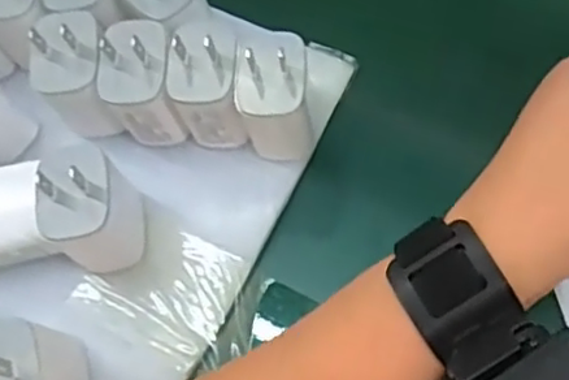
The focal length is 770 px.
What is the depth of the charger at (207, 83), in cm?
34.6
